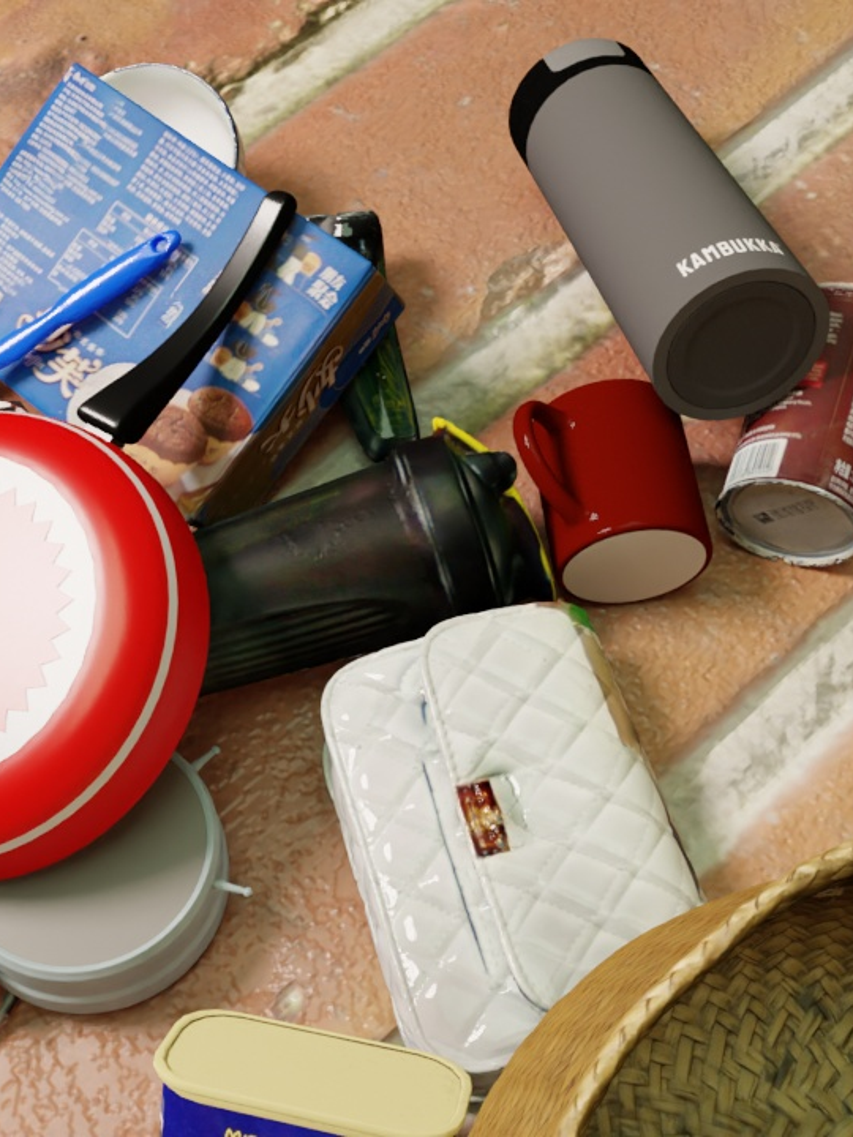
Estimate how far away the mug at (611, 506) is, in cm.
68.1
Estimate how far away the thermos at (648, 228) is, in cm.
73.1
